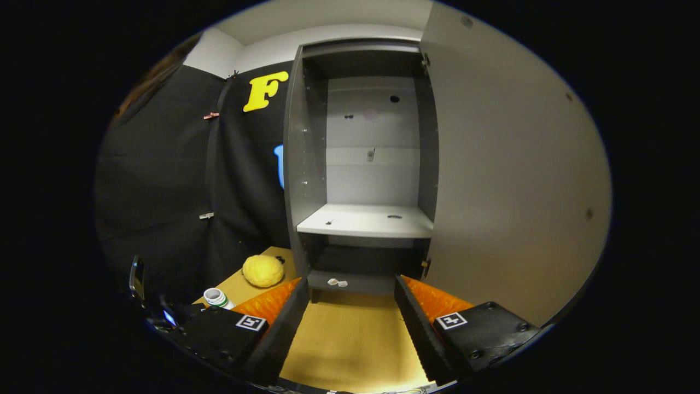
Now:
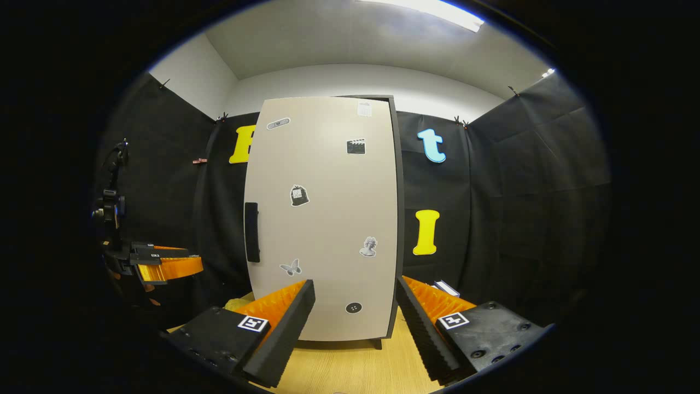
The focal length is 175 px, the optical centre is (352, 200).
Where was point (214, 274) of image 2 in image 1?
[230, 232]
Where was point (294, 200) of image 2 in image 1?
moved
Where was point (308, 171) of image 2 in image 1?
moved
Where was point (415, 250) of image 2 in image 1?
hidden
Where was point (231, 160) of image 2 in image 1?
[245, 108]
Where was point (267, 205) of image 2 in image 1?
moved
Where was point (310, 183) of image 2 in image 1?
moved
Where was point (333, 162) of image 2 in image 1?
moved
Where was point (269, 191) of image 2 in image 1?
moved
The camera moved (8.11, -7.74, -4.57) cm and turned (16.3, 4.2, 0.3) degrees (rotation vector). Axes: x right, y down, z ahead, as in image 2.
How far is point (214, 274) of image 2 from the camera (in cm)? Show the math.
In image 1: (230, 232)
Lens distortion: too large to triangulate
Depth by eye ~ 69.9 cm
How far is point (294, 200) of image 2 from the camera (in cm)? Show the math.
In image 1: it moved, so can't triangulate
Depth by eye ~ 31.4 cm
